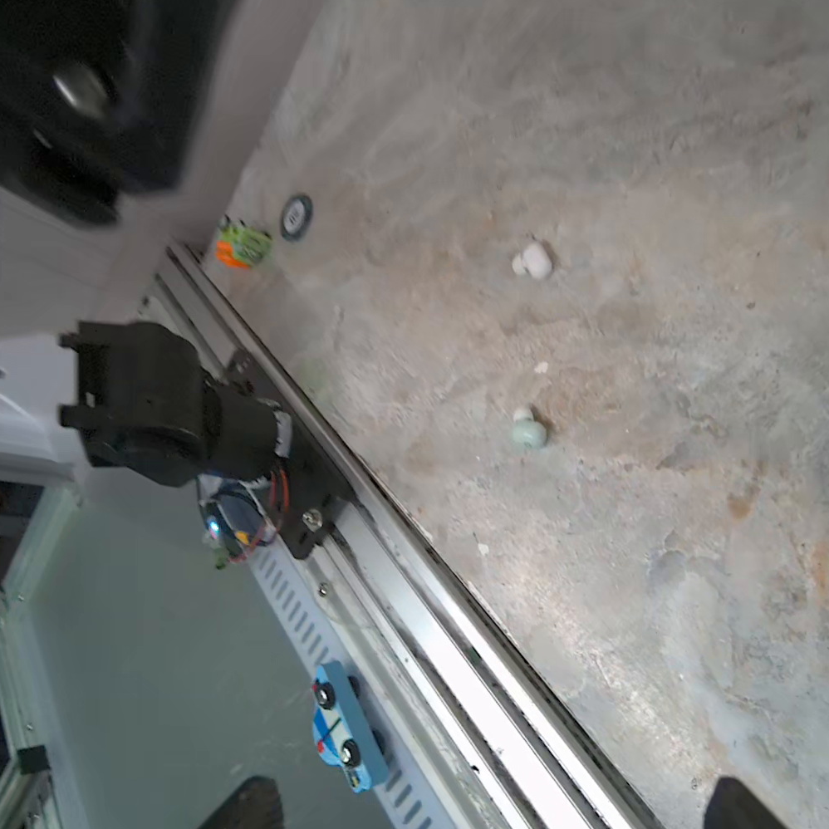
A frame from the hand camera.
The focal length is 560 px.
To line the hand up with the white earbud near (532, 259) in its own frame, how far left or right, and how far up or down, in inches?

1.1 in to the right, then 1.9 in up

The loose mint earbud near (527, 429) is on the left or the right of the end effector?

right

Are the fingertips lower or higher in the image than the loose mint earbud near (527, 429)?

lower

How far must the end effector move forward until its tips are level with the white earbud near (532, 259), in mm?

~312 mm

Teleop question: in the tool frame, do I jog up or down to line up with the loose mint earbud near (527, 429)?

down

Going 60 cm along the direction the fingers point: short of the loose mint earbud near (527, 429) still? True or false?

false

